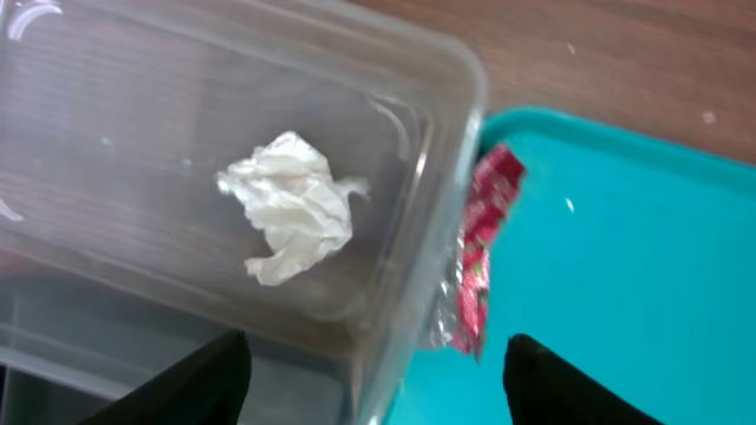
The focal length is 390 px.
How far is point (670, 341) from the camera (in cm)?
25.4
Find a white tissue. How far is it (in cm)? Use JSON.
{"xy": [292, 198], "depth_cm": 23.6}
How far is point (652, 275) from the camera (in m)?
0.249
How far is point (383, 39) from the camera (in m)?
0.240
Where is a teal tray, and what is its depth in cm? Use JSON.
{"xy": [623, 257], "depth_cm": 24.8}
